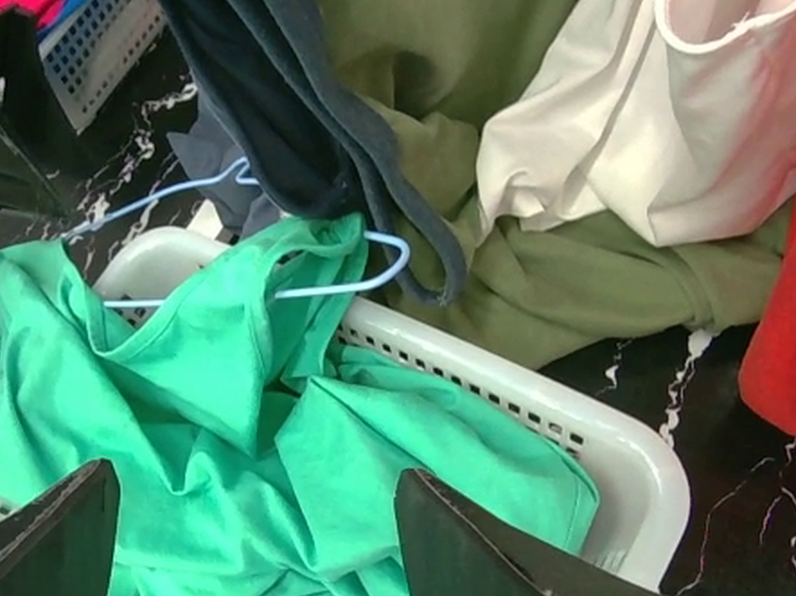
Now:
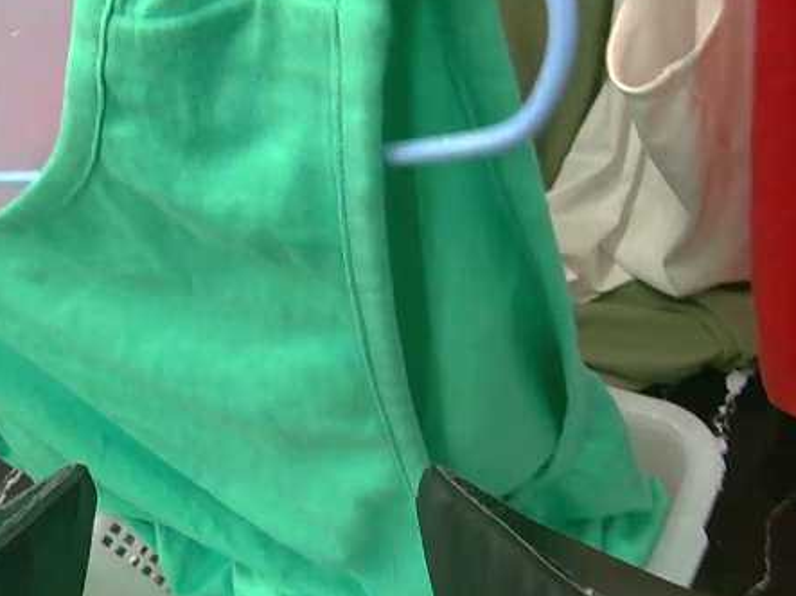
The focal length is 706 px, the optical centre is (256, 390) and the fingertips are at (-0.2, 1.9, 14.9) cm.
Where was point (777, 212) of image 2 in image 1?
out of view
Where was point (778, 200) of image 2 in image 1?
out of view
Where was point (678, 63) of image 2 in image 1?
[760, 20]
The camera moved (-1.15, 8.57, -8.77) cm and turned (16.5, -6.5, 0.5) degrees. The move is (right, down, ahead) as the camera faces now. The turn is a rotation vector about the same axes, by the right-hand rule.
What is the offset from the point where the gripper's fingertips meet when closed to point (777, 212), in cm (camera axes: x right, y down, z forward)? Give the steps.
Match in image 1: out of view, so can't triangulate
Estimated depth ≈ 28.2 cm
Right of the camera ≈ 21.1 cm
Down from the camera ≈ -7.2 cm
From the fingertips = (right, down, depth) − fingertips = (21.1, -7.2, 28.2) − (-0.2, 1.9, 14.9) = (21.3, -9.1, 13.3) cm
Between the fingers? no
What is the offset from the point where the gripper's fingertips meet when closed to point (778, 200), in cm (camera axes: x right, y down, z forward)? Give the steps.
Match in image 1: out of view, so can't triangulate
Estimated depth ≈ 27.7 cm
Right of the camera ≈ 20.8 cm
Down from the camera ≈ -7.6 cm
From the fingertips = (right, down, depth) − fingertips = (20.8, -7.6, 27.7) − (-0.2, 1.9, 14.9) = (21.0, -9.5, 12.8) cm
Between the fingers? no
